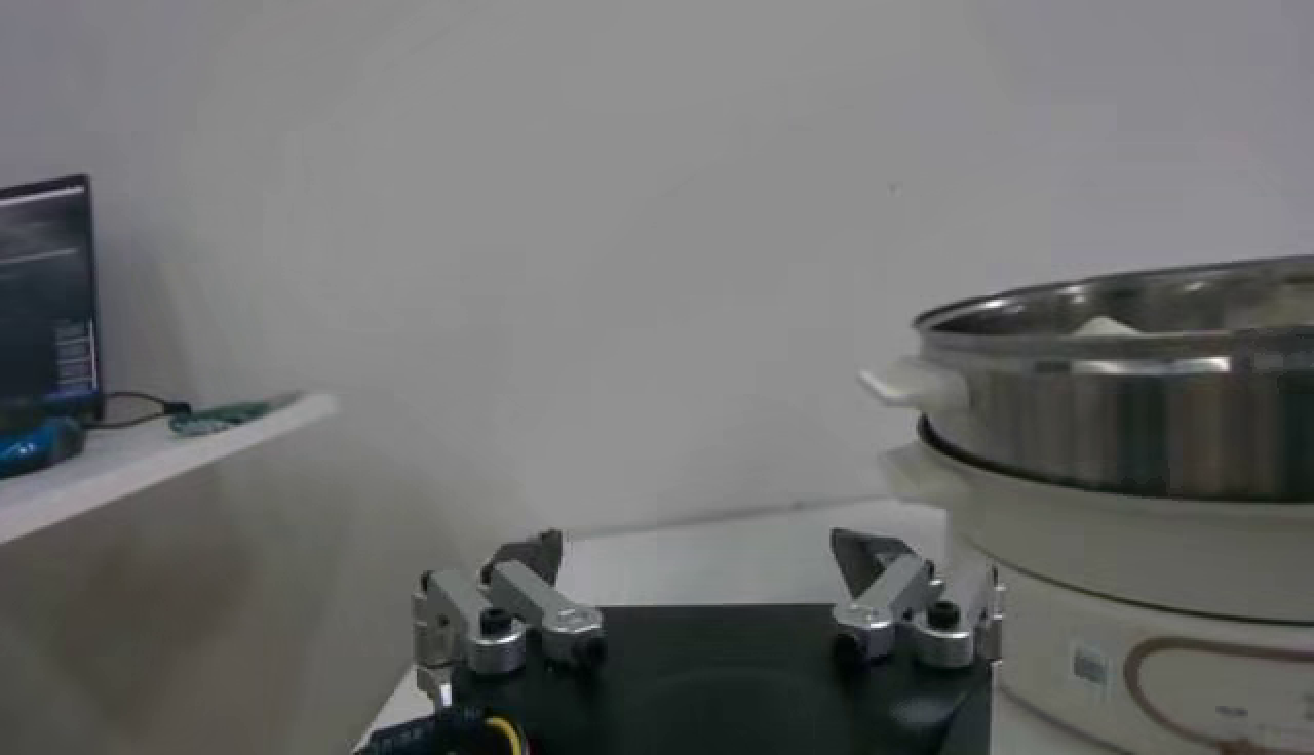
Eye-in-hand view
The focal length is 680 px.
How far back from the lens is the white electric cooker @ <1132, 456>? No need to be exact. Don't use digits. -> Thirty centimetres
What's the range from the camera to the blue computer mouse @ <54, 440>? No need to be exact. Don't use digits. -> Forty-six centimetres
